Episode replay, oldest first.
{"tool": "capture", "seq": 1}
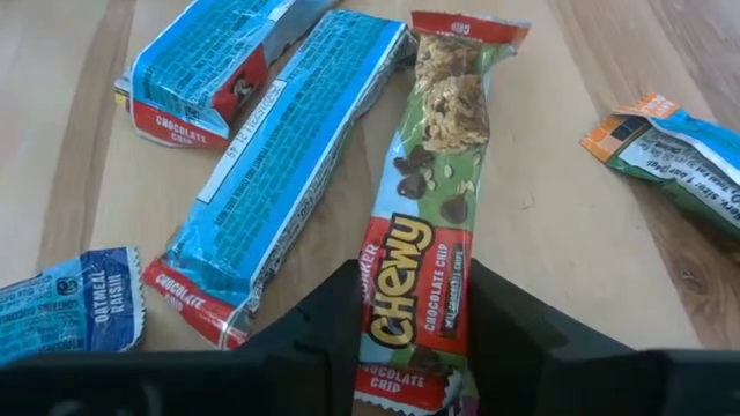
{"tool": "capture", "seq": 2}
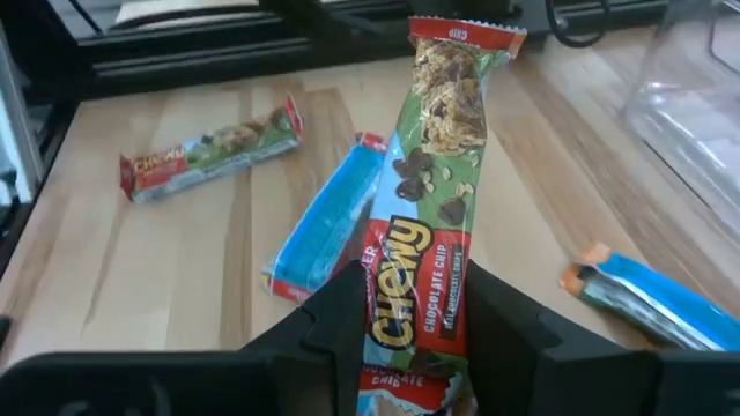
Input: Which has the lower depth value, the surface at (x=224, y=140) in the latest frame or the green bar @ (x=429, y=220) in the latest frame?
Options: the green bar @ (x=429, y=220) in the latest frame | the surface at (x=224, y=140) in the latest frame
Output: the green bar @ (x=429, y=220) in the latest frame
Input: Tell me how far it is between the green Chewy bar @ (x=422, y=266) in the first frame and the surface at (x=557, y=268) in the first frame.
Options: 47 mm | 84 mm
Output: 47 mm
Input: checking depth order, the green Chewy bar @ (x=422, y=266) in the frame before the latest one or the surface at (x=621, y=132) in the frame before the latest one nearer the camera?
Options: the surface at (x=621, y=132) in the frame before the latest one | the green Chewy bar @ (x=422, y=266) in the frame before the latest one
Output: the green Chewy bar @ (x=422, y=266) in the frame before the latest one
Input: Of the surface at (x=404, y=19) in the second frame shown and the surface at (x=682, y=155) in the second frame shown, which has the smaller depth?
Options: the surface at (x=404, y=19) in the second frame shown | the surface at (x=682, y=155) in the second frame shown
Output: the surface at (x=682, y=155) in the second frame shown
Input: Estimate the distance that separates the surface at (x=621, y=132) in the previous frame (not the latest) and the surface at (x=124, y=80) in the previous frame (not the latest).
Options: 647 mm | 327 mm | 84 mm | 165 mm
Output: 165 mm
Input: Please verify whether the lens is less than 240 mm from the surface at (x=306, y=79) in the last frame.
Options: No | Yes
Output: No
